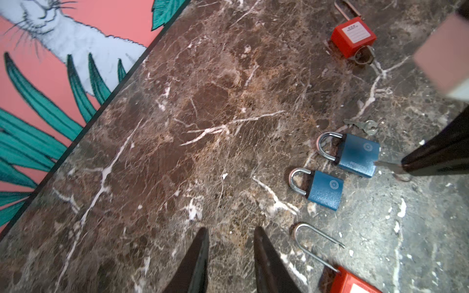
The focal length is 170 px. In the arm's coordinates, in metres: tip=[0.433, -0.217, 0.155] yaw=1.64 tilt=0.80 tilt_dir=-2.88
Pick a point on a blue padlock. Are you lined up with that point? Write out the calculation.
Blue padlock: at (323, 193)
Going straight down, the gripper lands at: (247, 214)
Gap right in the image: about 0.096 m
Gap up in the image: about 0.023 m
Image right, in the arm's axes = (cos(yaw), sin(yaw)) = (cos(1.64), sin(1.64)) = (-0.069, 0.998)
Image up, in the arm's axes = (-sin(yaw), cos(yaw)) = (-0.998, -0.069)
Move = gap right * image right + gap up * image up = 0.096 * (-0.069, 0.998) + 0.023 * (-0.998, -0.069) = (-0.030, 0.094) m
New position = tip + move = (0.433, -0.217) + (-0.030, 0.094) = (0.403, -0.123) m
Length of the move = sqrt((-0.030)^2 + 0.094^2) = 0.099 m
Lined up (within 0.02 m)? 0.099 >= 0.02, so no
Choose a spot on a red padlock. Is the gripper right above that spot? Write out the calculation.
Red padlock: at (354, 38)
Going straight down, the gripper lands at: (247, 214)
Gap right in the image: about 0.169 m
Gap up in the image: about 0.228 m
Image right, in the arm's axes = (cos(yaw), sin(yaw)) = (cos(1.64), sin(1.64)) = (-0.069, 0.998)
Image up, in the arm's axes = (-sin(yaw), cos(yaw)) = (-0.998, -0.069)
Move = gap right * image right + gap up * image up = 0.169 * (-0.069, 0.998) + 0.228 * (-0.998, -0.069) = (-0.239, 0.153) m
New position = tip + move = (0.433, -0.217) + (-0.239, 0.153) = (0.194, -0.064) m
Length of the move = sqrt((-0.239)^2 + 0.153^2) = 0.284 m
Lined up (within 0.02 m)? 0.284 >= 0.02, so no
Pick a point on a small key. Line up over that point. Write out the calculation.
Small key: at (368, 126)
Going straight down, the gripper lands at: (247, 214)
Gap right in the image: about 0.172 m
Gap up in the image: about 0.106 m
Image right, in the arm's axes = (cos(yaw), sin(yaw)) = (cos(1.64), sin(1.64)) = (-0.069, 0.998)
Image up, in the arm's axes = (-sin(yaw), cos(yaw)) = (-0.998, -0.069)
Move = gap right * image right + gap up * image up = 0.172 * (-0.069, 0.998) + 0.106 * (-0.998, -0.069) = (-0.118, 0.164) m
New position = tip + move = (0.433, -0.217) + (-0.118, 0.164) = (0.315, -0.053) m
Length of the move = sqrt((-0.118)^2 + 0.164^2) = 0.202 m
Lined up before moving (within 0.02 m)? 0.202 >= 0.02, so no
